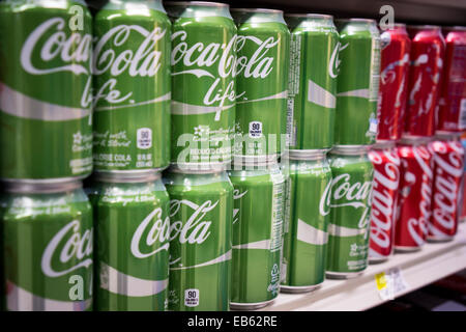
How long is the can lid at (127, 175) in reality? 5 centimeters
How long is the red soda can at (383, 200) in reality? 12 centimeters
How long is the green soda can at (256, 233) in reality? 13 centimeters
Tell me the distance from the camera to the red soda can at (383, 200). 84 centimeters
